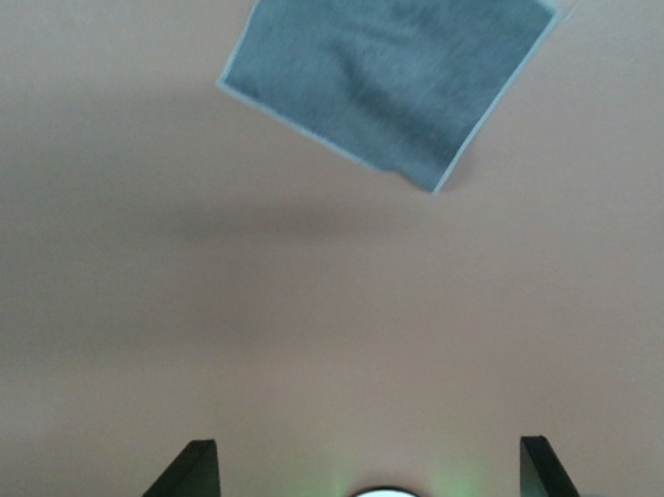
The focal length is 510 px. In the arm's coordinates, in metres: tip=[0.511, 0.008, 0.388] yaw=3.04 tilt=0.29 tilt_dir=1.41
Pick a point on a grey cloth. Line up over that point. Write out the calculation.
Grey cloth: pixel (385, 62)
Going straight down, the gripper lands at: (396, 166)
Error right in the image ~ -0.008 m
Error up in the image ~ 0.100 m
Image right, in the arm's axes = (cos(yaw), sin(yaw)) = (cos(3.04), sin(3.04)) = (-0.995, 0.101)
Image up, in the arm's axes = (-sin(yaw), cos(yaw)) = (-0.101, -0.995)
Move = error right * image right + error up * image up = -0.008 * (-0.995, 0.101) + 0.100 * (-0.101, -0.995) = (-0.002, -0.100) m
New position = tip + move = (0.511, 0.008) + (-0.002, -0.100) = (0.509, -0.092) m
Length of the move = sqrt((-0.002)**2 + (-0.100)**2) = 0.100 m
Lined up before the move (within 0.02 m)? 0.100 >= 0.02, so no
